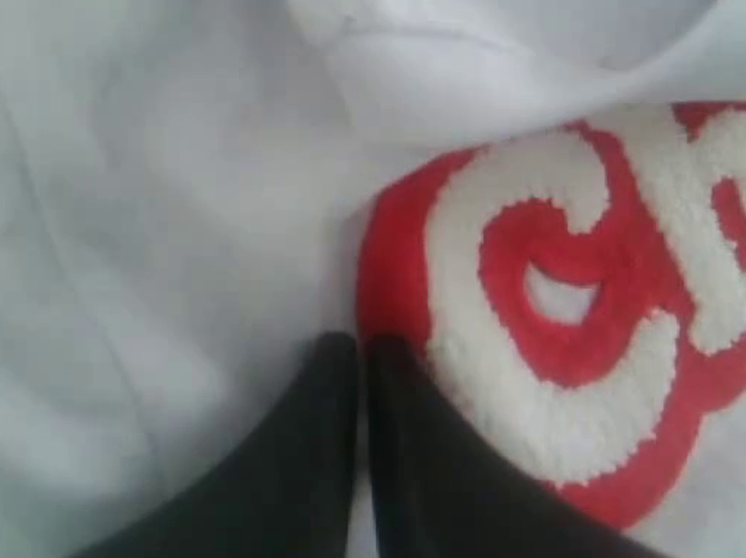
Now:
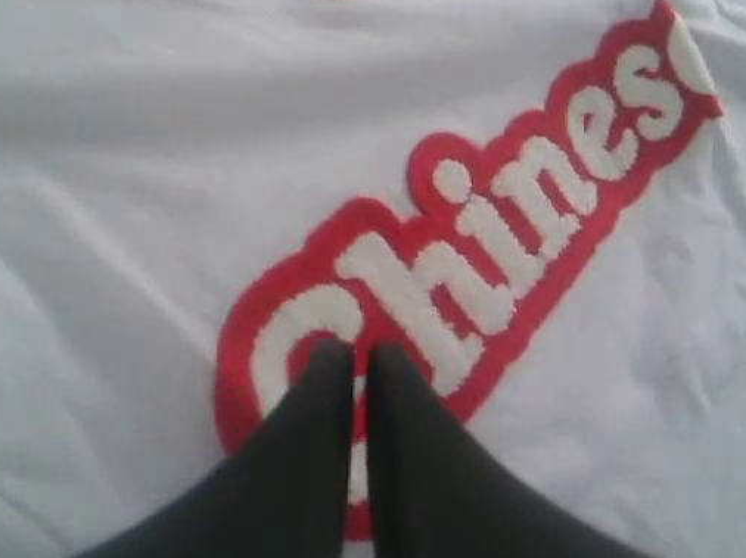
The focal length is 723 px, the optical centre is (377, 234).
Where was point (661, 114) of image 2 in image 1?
out of view
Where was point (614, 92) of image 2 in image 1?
out of view
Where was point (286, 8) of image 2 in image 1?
out of view
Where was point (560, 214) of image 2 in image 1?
out of view
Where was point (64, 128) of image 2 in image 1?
out of view
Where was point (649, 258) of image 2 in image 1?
out of view
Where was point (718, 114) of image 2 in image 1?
out of view
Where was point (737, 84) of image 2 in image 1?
out of view
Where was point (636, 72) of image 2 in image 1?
out of view
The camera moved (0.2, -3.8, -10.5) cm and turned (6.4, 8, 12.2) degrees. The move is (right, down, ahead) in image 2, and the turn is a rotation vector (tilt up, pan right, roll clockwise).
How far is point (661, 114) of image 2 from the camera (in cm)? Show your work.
Same point in image 1: out of view, so can't triangulate
Depth by eye ≈ 34.6 cm
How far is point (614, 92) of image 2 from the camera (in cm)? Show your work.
Same point in image 1: out of view, so can't triangulate
Depth by eye ≈ 33.4 cm
